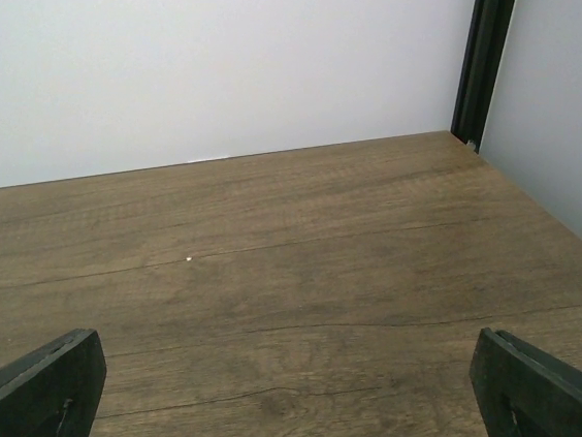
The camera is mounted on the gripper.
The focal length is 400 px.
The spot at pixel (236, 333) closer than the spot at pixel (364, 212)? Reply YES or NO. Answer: YES
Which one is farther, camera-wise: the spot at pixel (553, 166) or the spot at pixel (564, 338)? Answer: the spot at pixel (553, 166)
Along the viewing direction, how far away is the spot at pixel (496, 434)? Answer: 92 mm
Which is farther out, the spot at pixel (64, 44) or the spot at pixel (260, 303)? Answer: the spot at pixel (64, 44)
